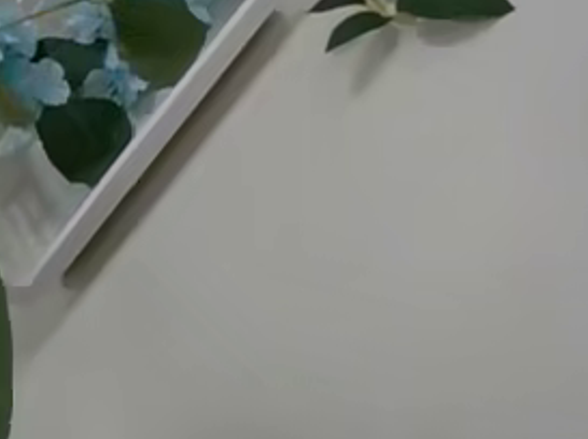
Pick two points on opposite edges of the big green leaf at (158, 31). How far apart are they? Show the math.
Physical size ≈ 7.4 cm
Edge pixels: (123, 56), (188, 10)
Size in the image = √((188 − 123)² + (56 − 10)²) = 80 px
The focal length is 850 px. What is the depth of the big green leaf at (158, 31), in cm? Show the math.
Distance from the camera = focal length × physical size / size in the image = 850 × 7.4 / 80 = 78.6 cm
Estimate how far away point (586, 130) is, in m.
0.450
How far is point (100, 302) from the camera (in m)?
0.698
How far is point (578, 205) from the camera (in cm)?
43.0
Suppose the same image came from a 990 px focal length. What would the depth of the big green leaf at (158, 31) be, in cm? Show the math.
Distance from the camera = focal length × physical size / size in the image = 990 × 7.4 / 80 = 91.6 cm
